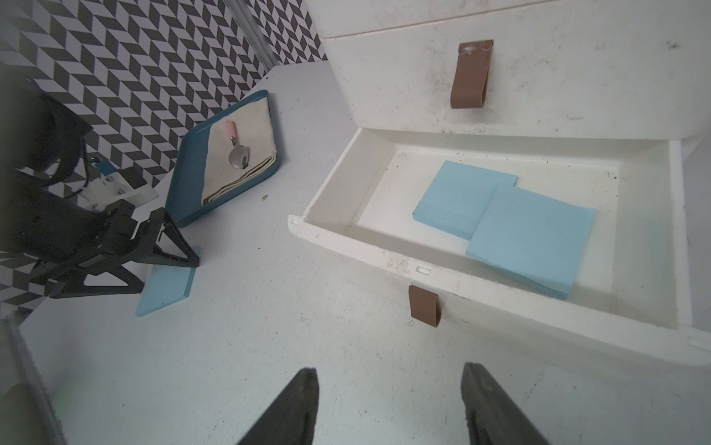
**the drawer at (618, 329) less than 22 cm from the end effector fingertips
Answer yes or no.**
Yes

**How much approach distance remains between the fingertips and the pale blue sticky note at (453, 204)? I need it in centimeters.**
16.3 cm

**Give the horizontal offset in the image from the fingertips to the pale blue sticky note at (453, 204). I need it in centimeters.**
7.5 cm right

